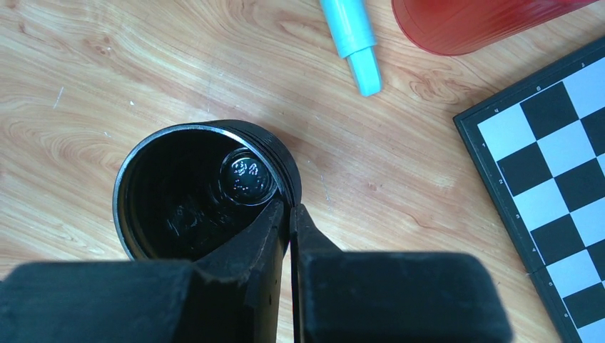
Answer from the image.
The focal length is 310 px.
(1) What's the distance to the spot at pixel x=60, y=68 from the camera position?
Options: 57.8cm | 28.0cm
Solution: 28.0cm
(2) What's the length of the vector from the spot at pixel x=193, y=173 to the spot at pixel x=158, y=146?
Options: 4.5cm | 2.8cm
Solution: 4.5cm
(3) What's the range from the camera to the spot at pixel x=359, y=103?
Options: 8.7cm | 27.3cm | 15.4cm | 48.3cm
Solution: 27.3cm
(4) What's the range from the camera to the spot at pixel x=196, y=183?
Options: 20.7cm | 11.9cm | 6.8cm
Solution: 20.7cm
